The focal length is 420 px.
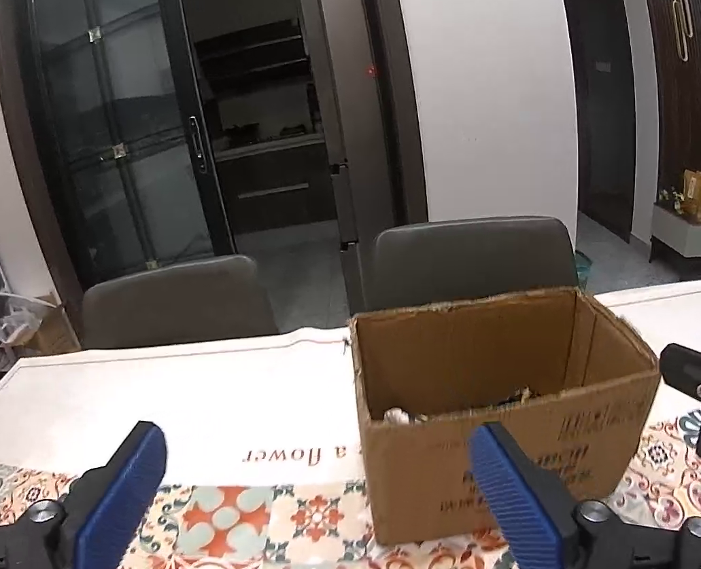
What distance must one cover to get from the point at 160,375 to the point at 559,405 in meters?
0.555

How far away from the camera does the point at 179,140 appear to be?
1.388 metres

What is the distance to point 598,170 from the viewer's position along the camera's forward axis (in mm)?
2929

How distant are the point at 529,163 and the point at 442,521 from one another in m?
1.329

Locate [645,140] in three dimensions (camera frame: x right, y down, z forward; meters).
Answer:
(1.936, -0.964, 2.115)

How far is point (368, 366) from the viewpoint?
390 millimetres

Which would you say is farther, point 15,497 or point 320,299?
point 320,299

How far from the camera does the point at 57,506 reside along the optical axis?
0.061 metres

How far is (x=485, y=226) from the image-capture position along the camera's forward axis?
691 millimetres

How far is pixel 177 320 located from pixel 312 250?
2.407 meters

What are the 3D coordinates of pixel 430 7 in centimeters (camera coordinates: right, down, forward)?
(27.1, -88.7, 110.5)

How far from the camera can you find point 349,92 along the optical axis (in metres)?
1.435

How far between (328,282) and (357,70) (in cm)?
138.5

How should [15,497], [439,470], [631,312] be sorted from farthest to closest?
[631,312] → [15,497] → [439,470]

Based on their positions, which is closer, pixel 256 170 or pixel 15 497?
pixel 15 497

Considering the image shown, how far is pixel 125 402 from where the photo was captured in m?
0.530

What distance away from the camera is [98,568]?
0.188ft

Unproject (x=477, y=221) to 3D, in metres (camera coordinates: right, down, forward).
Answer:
(0.224, -0.113, 0.708)

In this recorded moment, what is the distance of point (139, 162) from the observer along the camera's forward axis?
141.4cm

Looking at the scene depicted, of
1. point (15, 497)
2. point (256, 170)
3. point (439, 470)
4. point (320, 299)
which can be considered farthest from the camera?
point (256, 170)

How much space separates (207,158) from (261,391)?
113.1 centimetres

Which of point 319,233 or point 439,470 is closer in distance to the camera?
point 439,470

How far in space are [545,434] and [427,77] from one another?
1236 millimetres
